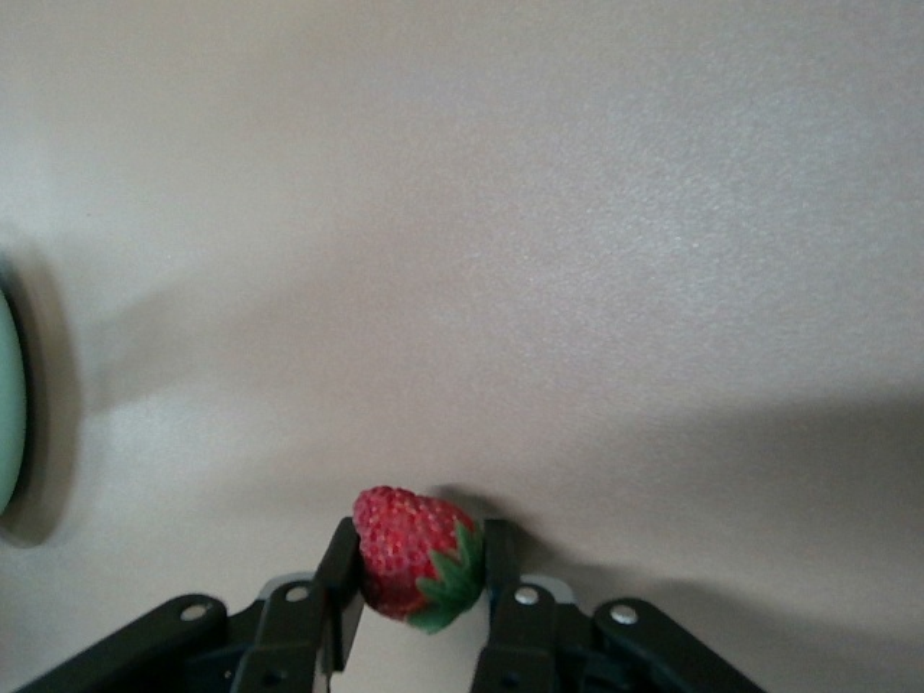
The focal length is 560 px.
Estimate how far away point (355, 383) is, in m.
0.176
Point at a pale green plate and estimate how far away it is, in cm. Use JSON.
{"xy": [10, 354], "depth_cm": 28.5}
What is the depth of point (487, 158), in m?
0.148
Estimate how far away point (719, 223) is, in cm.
11.9
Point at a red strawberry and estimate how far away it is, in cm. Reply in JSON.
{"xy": [419, 540], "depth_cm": 13.5}
